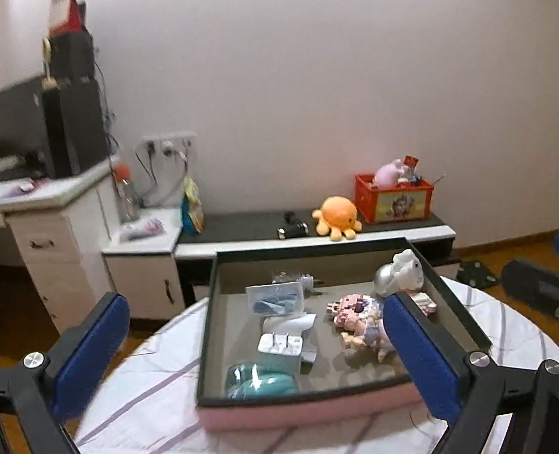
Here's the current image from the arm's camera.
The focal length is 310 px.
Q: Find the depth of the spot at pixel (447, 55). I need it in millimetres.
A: 1178 millimetres
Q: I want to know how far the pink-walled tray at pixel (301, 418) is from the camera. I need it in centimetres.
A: 22.4 centimetres
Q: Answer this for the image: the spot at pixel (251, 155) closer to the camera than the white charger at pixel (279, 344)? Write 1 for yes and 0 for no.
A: 0
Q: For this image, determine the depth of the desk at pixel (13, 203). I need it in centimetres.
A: 74.7 centimetres
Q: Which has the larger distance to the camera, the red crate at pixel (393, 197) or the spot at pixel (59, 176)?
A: the red crate at pixel (393, 197)
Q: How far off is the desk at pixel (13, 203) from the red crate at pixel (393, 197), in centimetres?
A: 147.2 centimetres
